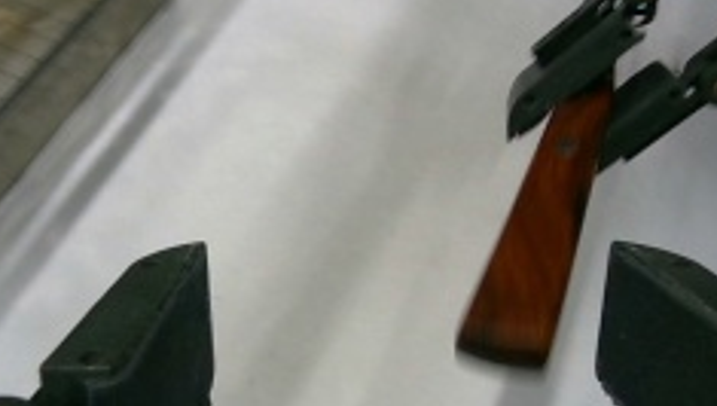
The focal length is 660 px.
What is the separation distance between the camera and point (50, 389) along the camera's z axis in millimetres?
66

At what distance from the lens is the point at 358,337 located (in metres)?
0.205

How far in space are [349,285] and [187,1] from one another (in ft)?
0.449

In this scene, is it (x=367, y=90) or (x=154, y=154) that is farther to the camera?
(x=367, y=90)

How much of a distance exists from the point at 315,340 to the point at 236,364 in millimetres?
25

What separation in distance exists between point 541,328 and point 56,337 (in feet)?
0.466

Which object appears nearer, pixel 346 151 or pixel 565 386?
pixel 565 386

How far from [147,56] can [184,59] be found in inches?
0.54

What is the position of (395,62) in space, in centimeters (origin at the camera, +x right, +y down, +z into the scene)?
(1.4, -5.5, 26.4)

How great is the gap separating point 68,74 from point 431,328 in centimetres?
14.5

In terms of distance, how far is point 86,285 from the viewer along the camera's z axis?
0.666ft

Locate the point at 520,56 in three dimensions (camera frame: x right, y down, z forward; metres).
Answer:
(0.066, -0.059, 0.274)

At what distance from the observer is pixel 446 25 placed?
0.278 m

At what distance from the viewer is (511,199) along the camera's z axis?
23.7 cm

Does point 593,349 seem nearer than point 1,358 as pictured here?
No

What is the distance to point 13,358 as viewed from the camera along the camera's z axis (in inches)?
7.45

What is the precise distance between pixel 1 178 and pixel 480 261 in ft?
0.516

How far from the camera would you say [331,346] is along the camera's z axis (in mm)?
202

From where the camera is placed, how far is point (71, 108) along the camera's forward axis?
0.751 feet

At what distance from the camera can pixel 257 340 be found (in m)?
0.201

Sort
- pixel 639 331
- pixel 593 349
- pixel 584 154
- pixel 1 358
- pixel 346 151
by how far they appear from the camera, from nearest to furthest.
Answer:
pixel 639 331 < pixel 584 154 < pixel 1 358 < pixel 593 349 < pixel 346 151

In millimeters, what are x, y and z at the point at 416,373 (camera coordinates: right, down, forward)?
(18, 53, 200)

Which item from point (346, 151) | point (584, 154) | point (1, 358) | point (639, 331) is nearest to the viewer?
point (639, 331)
